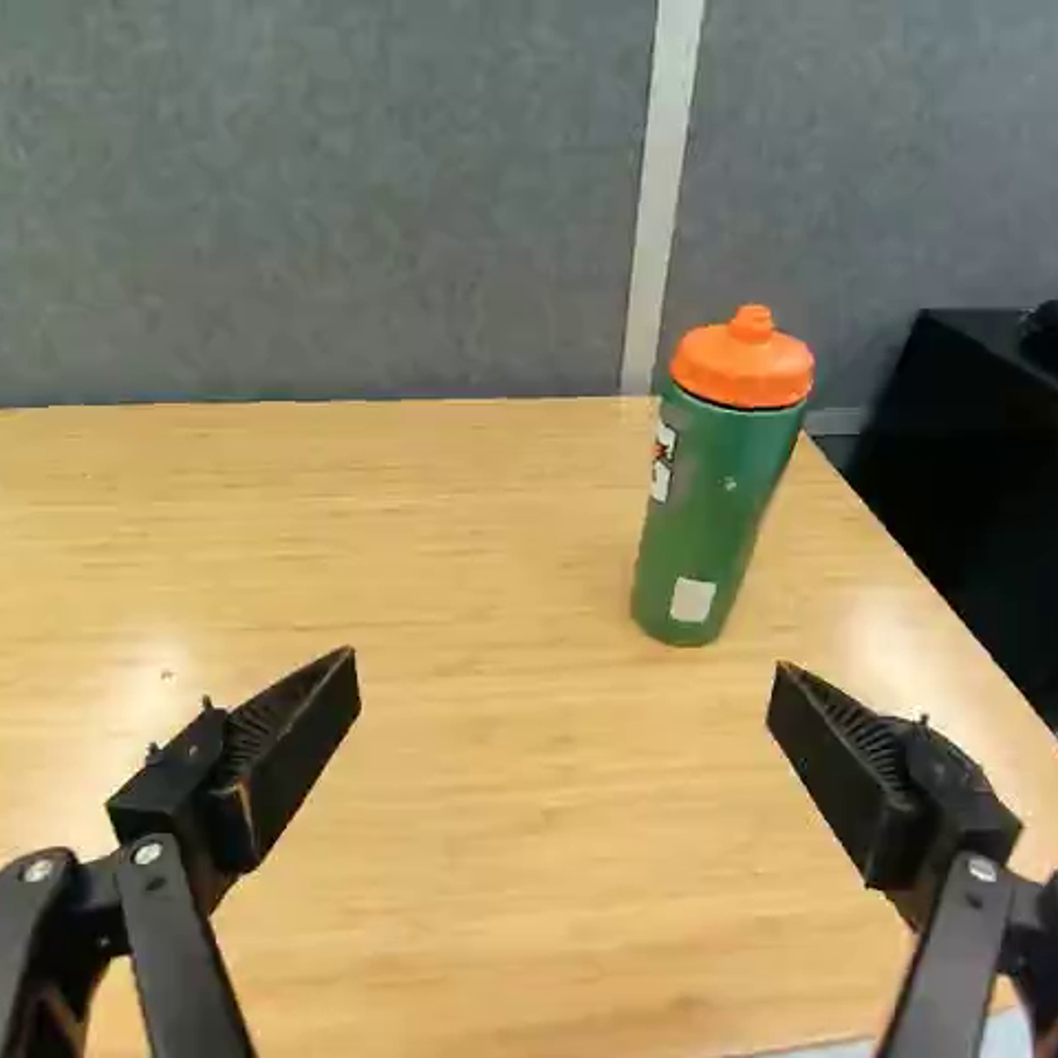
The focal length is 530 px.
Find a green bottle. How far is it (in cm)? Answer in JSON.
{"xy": [735, 391], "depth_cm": 24.3}
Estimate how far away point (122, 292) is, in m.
0.541
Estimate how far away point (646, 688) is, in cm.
33.7
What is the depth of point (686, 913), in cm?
24.5
